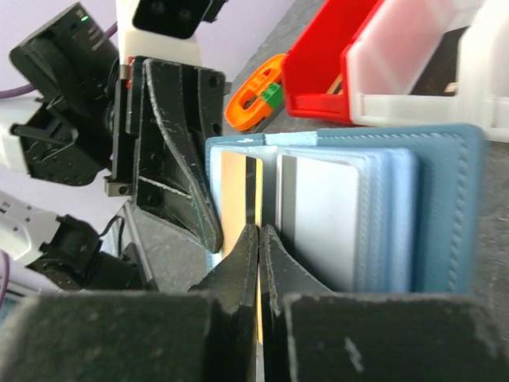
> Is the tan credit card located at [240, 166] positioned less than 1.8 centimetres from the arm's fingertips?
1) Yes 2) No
2) No
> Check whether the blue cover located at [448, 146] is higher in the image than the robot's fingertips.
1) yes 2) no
1) yes
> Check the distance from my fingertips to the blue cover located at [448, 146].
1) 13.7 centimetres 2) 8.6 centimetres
2) 8.6 centimetres
